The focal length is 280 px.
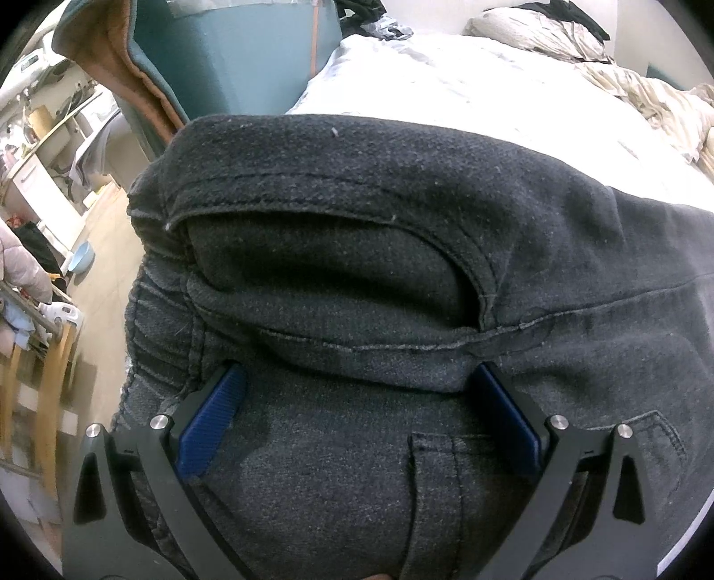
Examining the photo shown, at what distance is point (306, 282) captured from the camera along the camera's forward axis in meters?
0.082

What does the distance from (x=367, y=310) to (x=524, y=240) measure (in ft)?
0.184

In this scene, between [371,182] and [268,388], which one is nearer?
[371,182]

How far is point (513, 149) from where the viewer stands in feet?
0.234

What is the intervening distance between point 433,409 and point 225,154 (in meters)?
0.114

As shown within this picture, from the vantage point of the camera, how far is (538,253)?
0.260 ft

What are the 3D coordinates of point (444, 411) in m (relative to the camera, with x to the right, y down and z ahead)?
(0.034, 0.049, 0.096)

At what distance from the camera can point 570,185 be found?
0.250 feet

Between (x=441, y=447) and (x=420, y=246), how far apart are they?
0.235 ft

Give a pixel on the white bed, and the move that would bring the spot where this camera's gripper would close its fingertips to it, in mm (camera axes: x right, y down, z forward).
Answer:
[446,80], offset (129, -335, 171)

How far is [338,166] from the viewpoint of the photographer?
0.217 feet

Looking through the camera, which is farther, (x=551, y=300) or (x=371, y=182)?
(x=551, y=300)

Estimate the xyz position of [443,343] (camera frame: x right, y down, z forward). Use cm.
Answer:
(2.9, 1.9, 9.0)

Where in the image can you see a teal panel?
[250,58]

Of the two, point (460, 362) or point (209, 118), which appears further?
point (460, 362)

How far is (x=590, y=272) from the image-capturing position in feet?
0.292

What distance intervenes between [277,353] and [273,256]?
3.4 cm

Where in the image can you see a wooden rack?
[52,394]

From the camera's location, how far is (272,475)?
0.074 metres

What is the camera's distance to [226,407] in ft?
0.282
